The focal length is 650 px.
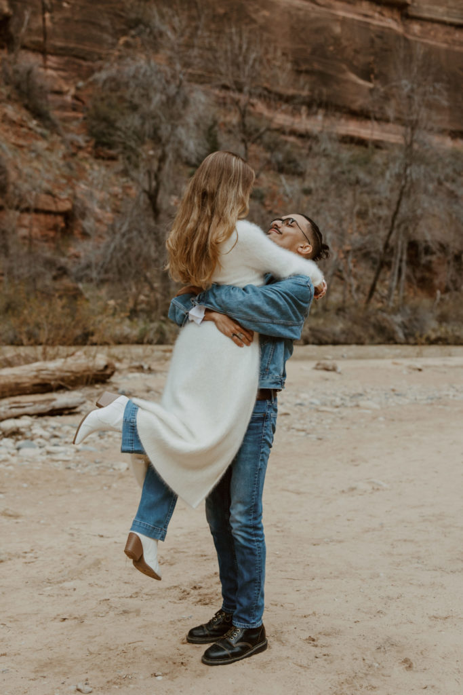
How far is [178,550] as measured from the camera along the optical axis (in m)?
3.91

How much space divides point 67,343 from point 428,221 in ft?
68.2

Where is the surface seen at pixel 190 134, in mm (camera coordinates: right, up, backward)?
(-1196, 6168, -18922)

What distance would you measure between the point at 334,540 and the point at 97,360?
5.13 m

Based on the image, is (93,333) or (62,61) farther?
(62,61)

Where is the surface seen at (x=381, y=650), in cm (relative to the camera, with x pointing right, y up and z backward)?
(59, -119, -257)

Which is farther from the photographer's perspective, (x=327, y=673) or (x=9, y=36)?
(x=9, y=36)

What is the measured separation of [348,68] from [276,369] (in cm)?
3286

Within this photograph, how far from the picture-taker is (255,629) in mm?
2518

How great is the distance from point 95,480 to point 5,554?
66.5 inches

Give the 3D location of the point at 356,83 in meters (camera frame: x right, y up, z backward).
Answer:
(6.13, 12.91, -31.98)

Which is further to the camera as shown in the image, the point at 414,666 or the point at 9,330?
the point at 9,330

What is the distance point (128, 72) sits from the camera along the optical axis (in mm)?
18969

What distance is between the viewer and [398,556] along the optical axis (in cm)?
368

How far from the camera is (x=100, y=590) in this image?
10.9 ft

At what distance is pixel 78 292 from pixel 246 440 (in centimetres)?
1643

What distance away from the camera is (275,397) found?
2547 mm

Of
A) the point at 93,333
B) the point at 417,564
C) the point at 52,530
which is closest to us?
the point at 417,564

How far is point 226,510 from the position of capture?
2594 mm

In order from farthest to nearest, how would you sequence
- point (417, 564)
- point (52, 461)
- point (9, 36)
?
point (9, 36), point (52, 461), point (417, 564)

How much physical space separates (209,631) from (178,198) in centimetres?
1854

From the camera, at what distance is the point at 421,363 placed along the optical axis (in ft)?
45.7

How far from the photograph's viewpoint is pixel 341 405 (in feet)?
28.7
